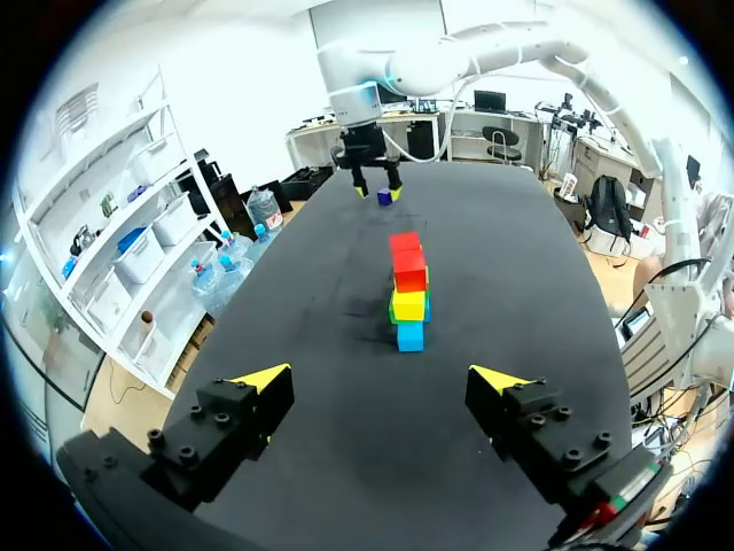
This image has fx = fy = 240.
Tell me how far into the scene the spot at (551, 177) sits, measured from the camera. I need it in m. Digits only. 2.13
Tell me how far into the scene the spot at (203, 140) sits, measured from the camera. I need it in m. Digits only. 1.49
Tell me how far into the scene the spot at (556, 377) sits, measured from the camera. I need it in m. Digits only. 0.22
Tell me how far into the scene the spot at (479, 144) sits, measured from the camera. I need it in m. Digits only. 2.39
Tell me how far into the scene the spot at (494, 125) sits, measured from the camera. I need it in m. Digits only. 2.21
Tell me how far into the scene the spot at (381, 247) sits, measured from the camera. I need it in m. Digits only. 0.45
